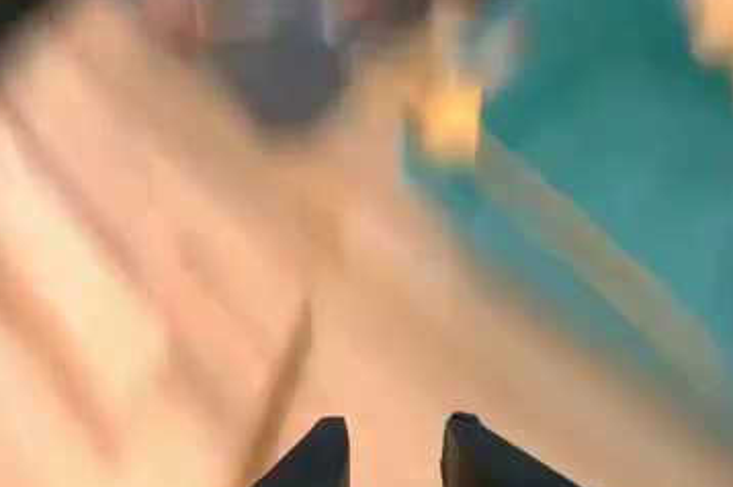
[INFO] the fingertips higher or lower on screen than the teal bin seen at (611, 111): Lower.
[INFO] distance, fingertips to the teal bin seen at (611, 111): 25.6 cm.
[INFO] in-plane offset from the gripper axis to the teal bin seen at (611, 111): 11.5 cm to the right, 4.1 cm up.
